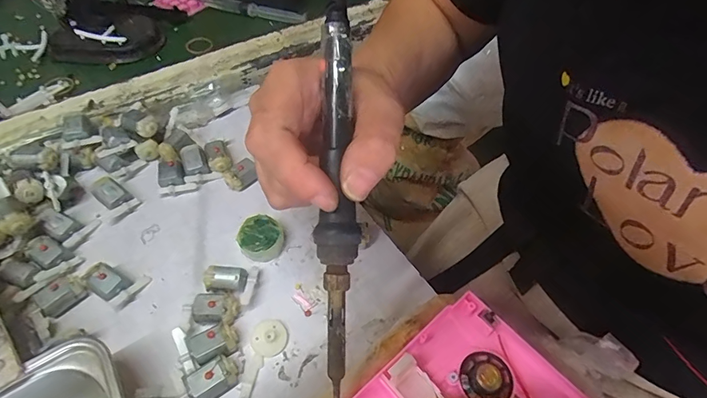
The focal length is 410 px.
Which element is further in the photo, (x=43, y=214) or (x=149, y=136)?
(x=149, y=136)

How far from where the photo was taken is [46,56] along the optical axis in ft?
1.459

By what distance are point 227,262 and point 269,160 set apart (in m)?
0.161

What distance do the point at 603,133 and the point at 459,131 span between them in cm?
49.2

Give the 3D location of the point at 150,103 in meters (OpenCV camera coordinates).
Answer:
(-0.197, -0.093, 0.398)

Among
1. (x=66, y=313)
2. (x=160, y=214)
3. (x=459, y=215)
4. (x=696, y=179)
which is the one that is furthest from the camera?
(x=459, y=215)

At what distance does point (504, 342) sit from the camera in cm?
23.2

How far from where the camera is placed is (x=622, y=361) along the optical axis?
23.1cm

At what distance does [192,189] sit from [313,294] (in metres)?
0.142

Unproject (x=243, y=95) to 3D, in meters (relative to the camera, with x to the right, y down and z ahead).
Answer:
(-0.113, -0.106, 0.419)

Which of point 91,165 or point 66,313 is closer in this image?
point 66,313

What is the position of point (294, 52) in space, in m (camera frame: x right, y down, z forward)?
(-0.066, -0.165, 0.460)

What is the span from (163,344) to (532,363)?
232 millimetres

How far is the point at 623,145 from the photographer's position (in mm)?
200

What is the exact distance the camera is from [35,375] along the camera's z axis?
0.220m

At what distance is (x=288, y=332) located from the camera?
27.6cm

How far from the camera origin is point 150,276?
299 mm

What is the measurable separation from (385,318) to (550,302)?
0.153m

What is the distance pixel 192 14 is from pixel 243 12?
2.52 inches

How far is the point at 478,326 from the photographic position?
239 mm

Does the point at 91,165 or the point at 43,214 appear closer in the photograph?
the point at 43,214

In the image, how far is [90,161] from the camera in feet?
1.151

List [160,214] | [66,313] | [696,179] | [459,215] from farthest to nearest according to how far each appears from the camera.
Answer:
1. [459,215]
2. [160,214]
3. [66,313]
4. [696,179]
